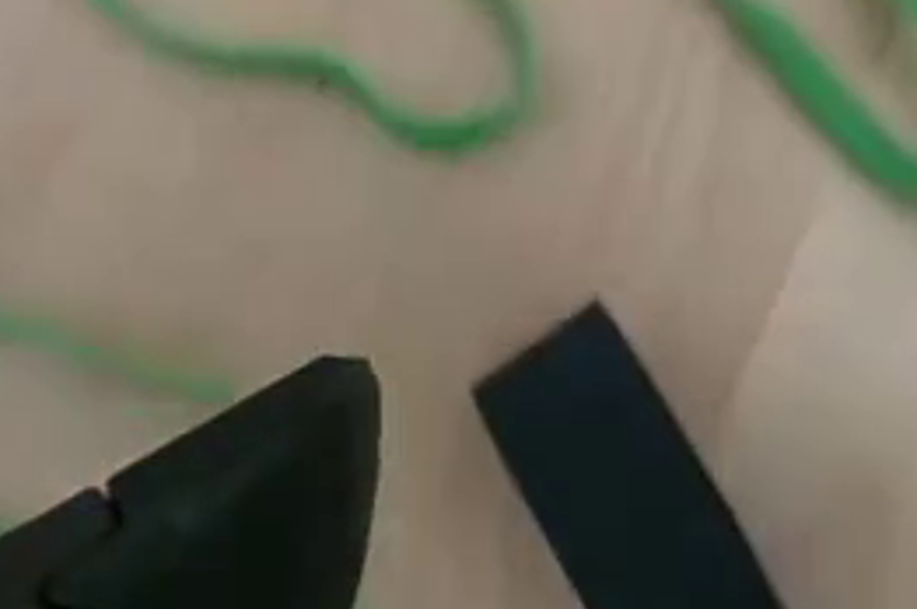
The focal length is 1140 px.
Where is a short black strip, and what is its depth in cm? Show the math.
Location: (642, 561)
Edge pixels: (585, 605), (737, 518)
Span in the image = sqrt((737 - 585)^2 + (605 - 518)^2) = 175 px
Actual span: about 2.2 cm
Depth = focal length * actual span / span in the image = 1140 * 2.2 / 175 = 14.3 cm
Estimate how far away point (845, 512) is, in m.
0.142
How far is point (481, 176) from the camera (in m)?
0.147
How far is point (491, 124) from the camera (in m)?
0.148
